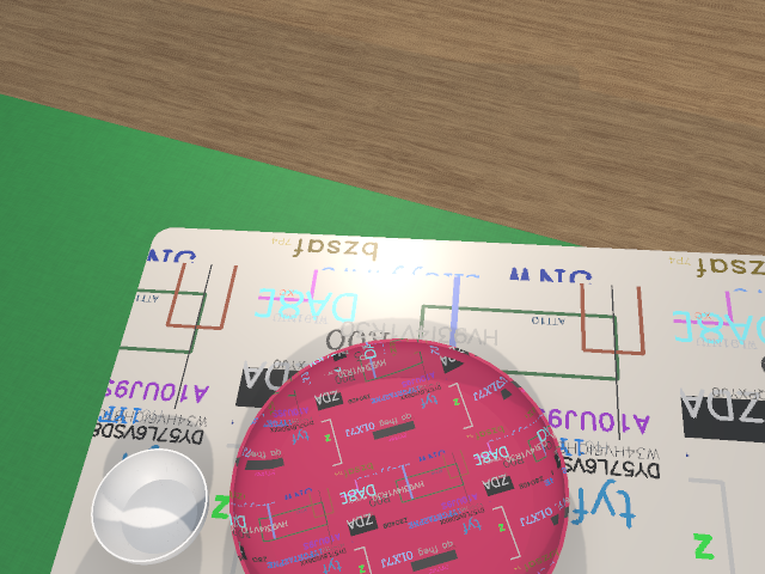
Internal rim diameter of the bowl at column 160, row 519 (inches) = 3
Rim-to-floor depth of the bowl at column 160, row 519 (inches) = 1
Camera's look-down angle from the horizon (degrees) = 56
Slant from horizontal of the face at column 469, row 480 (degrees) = 0
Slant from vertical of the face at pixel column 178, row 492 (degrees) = 90
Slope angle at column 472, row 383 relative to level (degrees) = 32
